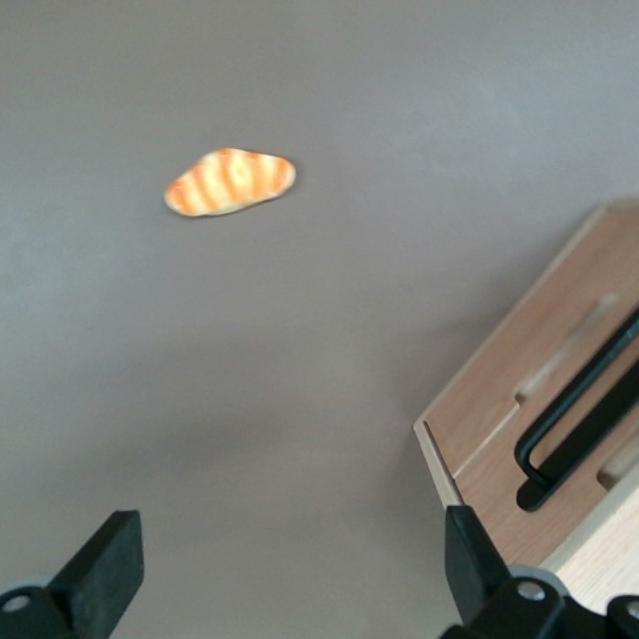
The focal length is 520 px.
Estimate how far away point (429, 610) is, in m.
0.666
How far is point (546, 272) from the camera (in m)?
0.571
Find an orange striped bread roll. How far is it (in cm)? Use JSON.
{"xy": [228, 180], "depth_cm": 52.9}
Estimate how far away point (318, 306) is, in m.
0.590
